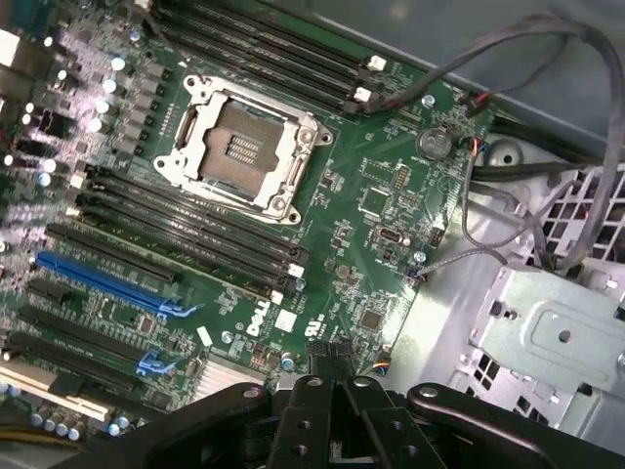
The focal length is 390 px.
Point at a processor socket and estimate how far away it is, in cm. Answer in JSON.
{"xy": [244, 146], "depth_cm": 25.1}
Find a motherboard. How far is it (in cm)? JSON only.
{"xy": [209, 209], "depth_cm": 25.4}
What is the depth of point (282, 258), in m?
0.25
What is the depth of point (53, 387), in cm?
24.6
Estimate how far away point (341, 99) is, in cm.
24.7
